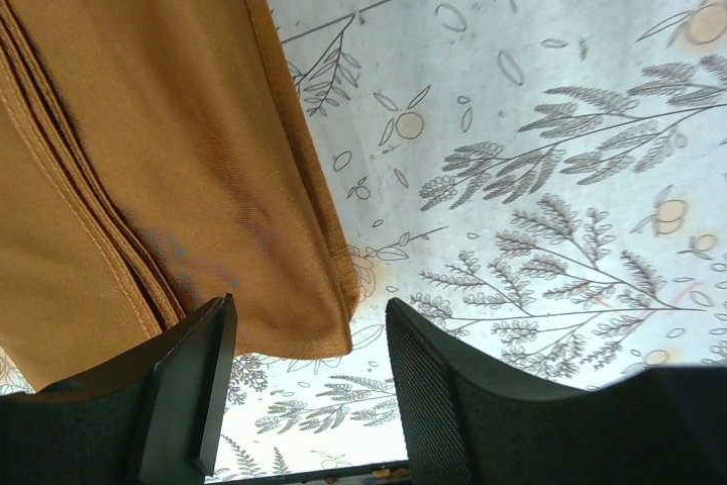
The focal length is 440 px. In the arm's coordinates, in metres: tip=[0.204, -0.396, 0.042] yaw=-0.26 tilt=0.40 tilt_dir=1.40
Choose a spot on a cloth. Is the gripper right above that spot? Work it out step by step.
Cloth: at (96, 133)
Where the gripper would land: (309, 286)
Error right in the picture ≈ -0.074 m
Error up in the picture ≈ 0.052 m
Picture right, in the arm's axes = (cos(yaw), sin(yaw)) = (cos(-0.26), sin(-0.26)) = (0.966, -0.257)
Picture up, in the arm's axes = (-sin(yaw), cos(yaw)) = (0.257, 0.966)
Move = error right × picture right + error up × picture up = -0.074 × (0.966, -0.257) + 0.052 × (0.257, 0.966) = (-0.058, 0.069) m
Target = tip + move = (0.204, -0.396) + (-0.058, 0.069) = (0.146, -0.327) m
Length of the move = √((-0.058)² + 0.069²) = 0.090 m
Lined up (within 0.02 m)? 0.090 ≥ 0.02, so no
